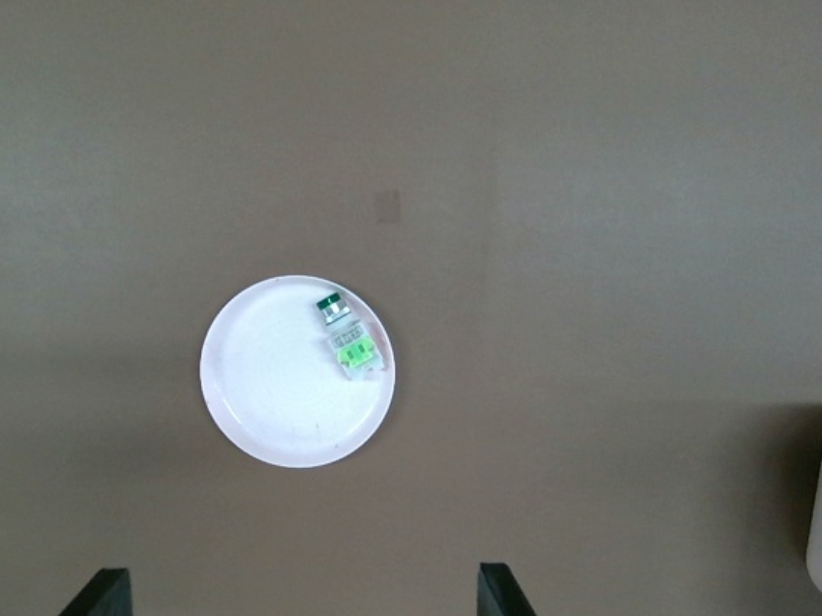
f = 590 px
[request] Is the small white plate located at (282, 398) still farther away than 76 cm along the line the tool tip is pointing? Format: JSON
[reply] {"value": false}
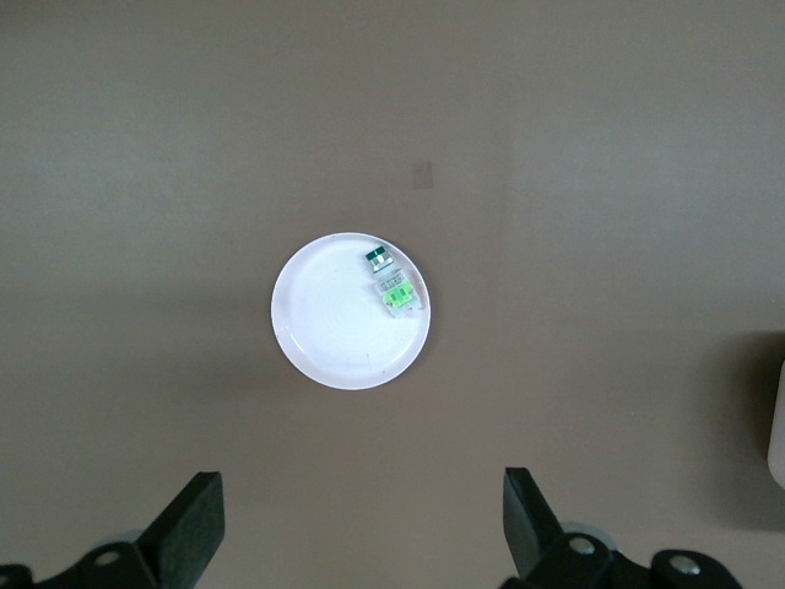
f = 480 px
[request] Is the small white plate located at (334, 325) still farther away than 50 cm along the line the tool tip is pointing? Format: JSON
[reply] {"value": false}
